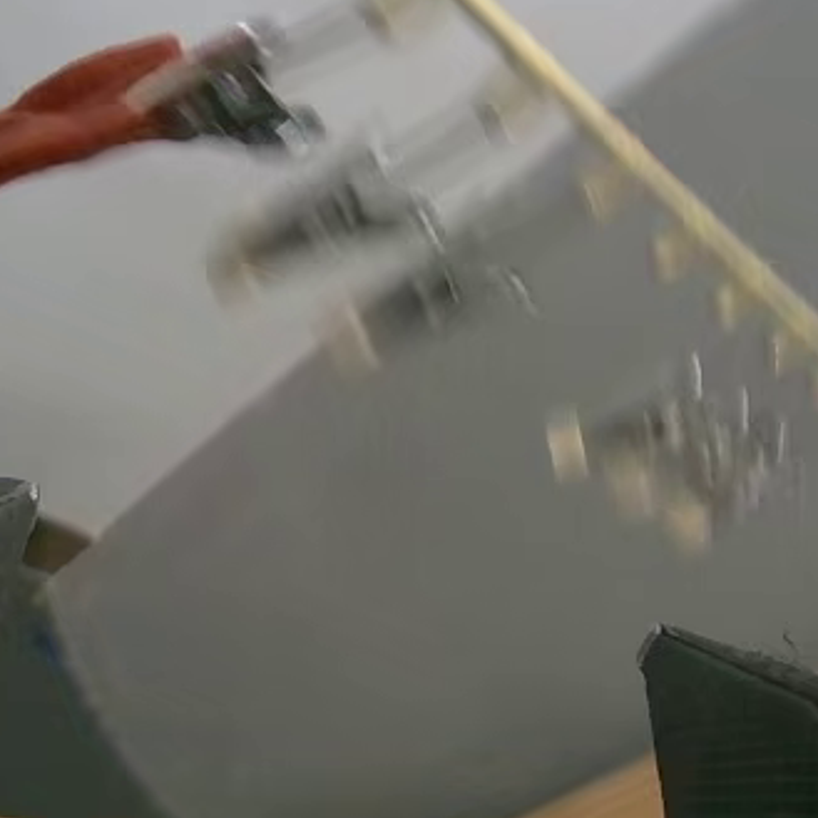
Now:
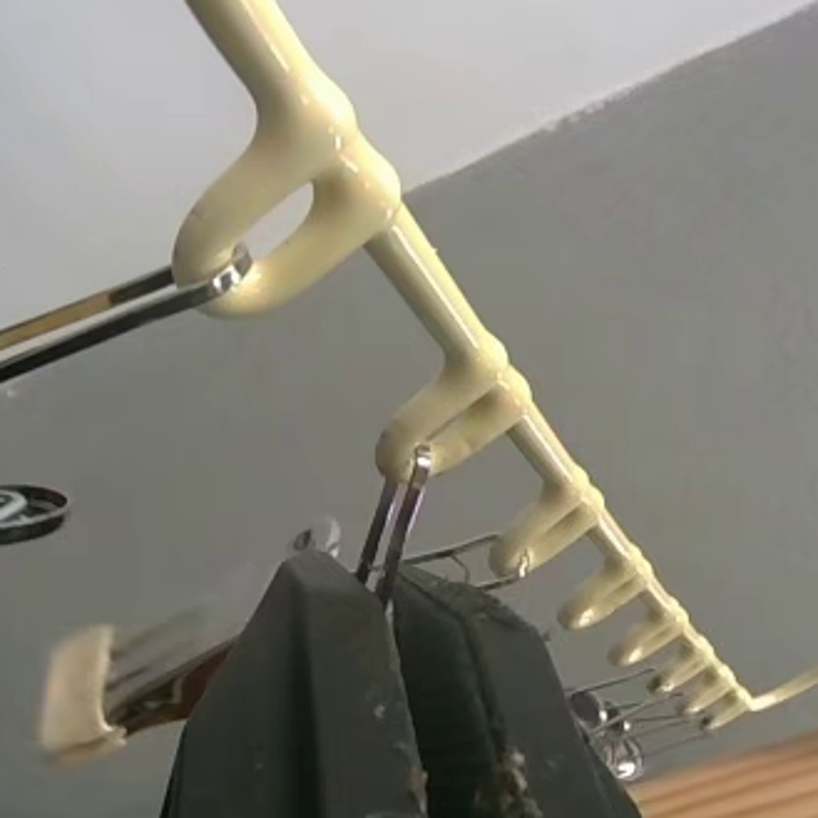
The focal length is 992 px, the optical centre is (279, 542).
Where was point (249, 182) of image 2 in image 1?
moved
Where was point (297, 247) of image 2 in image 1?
moved
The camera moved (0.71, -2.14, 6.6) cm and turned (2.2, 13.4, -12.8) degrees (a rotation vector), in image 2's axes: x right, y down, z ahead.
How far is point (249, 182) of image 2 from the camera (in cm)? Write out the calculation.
Same point in image 1: it moved, so can't triangulate
Estimated depth ≈ 12.0 cm
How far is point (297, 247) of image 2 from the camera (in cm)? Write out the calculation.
Same point in image 1: it moved, so can't triangulate
Estimated depth ≈ 13.0 cm
